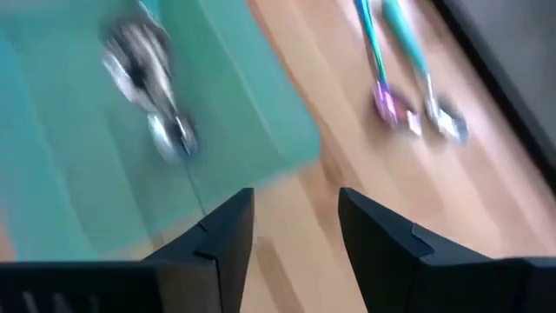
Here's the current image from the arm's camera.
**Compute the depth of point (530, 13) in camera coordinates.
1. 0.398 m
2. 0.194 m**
1.

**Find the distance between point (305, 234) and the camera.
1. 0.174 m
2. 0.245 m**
2.

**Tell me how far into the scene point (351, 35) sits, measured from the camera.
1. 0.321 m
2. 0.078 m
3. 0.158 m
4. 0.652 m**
1.

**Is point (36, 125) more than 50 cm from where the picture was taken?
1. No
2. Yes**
1.

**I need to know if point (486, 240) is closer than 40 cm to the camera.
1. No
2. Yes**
2.

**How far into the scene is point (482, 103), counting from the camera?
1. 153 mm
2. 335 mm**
2.

